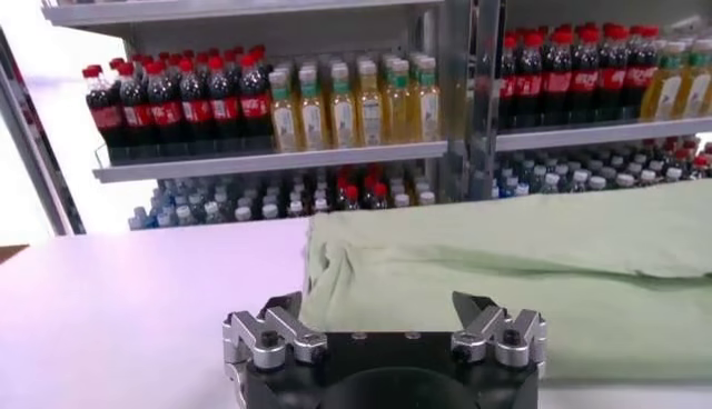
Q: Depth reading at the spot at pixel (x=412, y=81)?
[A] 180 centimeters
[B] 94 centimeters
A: B
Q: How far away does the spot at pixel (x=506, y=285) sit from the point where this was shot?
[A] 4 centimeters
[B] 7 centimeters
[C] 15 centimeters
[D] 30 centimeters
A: D
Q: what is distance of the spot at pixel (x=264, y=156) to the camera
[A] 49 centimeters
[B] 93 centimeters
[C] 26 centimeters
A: B
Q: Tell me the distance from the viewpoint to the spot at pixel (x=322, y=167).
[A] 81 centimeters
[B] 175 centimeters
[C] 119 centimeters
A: C
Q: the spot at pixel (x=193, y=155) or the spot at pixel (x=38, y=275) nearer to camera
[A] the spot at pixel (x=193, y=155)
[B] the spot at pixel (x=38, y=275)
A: B
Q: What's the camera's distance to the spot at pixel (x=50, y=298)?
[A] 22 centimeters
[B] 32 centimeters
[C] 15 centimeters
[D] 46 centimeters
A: B
